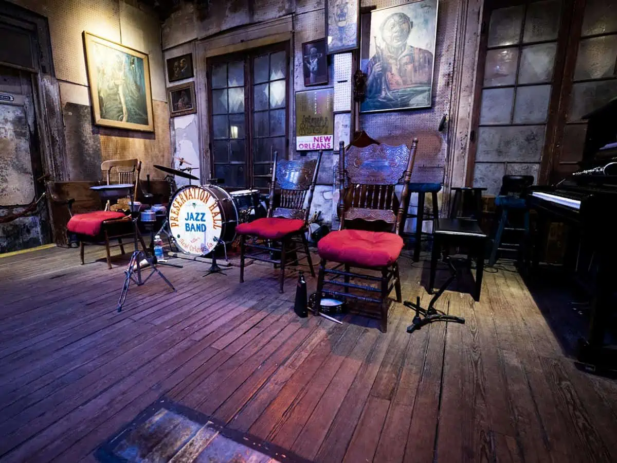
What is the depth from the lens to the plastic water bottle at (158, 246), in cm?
390.6
